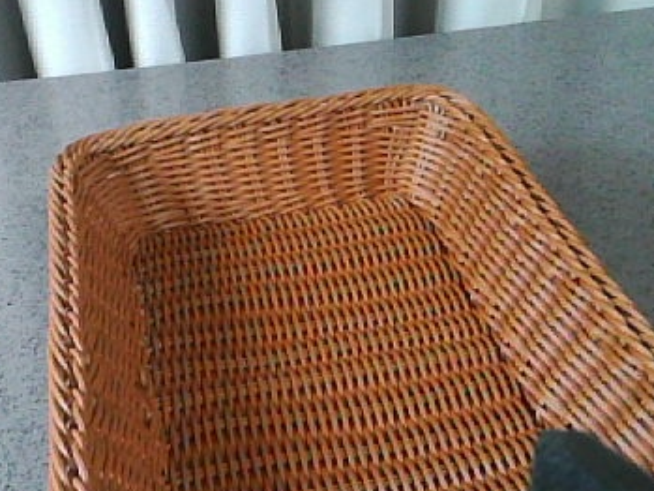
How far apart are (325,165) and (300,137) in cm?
2.3

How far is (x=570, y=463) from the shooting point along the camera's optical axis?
0.320 ft

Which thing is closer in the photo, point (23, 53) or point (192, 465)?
point (192, 465)

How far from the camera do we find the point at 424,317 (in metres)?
0.47

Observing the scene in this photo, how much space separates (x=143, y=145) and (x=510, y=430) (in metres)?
0.25

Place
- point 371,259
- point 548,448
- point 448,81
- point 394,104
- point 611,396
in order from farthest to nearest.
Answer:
point 448,81
point 394,104
point 371,259
point 611,396
point 548,448

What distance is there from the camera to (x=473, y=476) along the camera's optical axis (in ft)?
1.27

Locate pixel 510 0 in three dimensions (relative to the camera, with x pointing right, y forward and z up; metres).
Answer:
(0.146, 0.752, 0.195)

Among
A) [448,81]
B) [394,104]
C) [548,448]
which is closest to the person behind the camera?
[548,448]

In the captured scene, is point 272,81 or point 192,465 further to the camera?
point 272,81

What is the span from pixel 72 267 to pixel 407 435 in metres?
0.17

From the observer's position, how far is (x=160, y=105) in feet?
2.21

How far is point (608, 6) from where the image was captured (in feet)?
2.58

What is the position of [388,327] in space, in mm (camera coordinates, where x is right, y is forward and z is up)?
(31, 459, -41)

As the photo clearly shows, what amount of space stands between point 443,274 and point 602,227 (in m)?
0.11

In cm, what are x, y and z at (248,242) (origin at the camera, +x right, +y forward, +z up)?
(-4.5, 51.8, 0.2)

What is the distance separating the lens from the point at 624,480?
0.09m

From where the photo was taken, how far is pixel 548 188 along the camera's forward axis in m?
0.58

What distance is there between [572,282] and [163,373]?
19.4cm

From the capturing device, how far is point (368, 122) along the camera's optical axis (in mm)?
541

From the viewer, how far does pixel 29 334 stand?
47.9cm

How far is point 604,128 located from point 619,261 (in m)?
0.15

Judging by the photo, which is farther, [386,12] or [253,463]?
[386,12]
